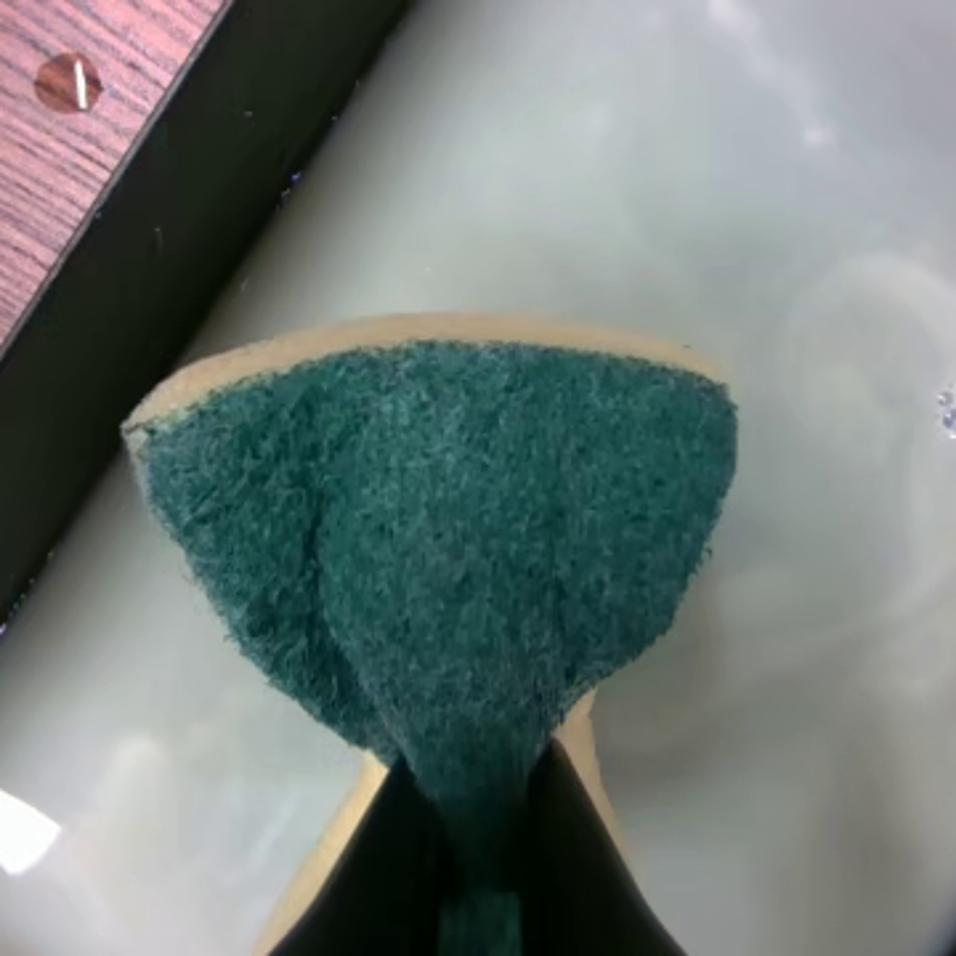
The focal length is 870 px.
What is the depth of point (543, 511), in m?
0.077
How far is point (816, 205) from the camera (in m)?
0.148
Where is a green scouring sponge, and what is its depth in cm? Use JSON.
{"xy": [436, 479], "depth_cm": 7.5}
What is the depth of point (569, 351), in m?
0.077
